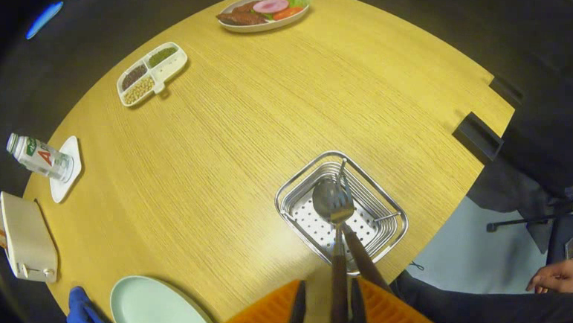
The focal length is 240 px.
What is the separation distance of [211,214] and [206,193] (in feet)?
0.108

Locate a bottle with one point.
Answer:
(39,155)

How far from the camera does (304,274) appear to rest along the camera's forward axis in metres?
0.259

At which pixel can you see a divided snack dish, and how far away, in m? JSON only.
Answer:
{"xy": [151, 73], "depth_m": 0.417}

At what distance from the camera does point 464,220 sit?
1.052 meters

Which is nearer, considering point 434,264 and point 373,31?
point 373,31

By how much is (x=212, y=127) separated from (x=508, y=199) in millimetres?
1732

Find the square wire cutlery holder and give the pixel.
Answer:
(296, 181)

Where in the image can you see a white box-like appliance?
(29, 238)

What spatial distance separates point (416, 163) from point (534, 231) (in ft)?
5.539

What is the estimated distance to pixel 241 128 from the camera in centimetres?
34.6

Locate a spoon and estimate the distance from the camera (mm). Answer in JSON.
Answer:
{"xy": [333, 202], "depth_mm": 255}

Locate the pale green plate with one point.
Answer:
(151,313)

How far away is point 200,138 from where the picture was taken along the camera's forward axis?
34.7 centimetres

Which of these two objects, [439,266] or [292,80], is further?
[439,266]

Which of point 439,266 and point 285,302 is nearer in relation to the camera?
point 285,302

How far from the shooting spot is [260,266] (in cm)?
26.8

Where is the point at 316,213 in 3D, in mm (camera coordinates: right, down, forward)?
(34, 68, 267)

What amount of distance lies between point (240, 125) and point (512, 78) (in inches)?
22.13

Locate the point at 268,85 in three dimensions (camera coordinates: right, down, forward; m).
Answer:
(-0.033, -0.143, 0.375)

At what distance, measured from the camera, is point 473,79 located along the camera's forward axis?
1.149ft

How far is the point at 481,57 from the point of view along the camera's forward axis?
1.137 ft

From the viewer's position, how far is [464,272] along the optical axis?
3.043 feet
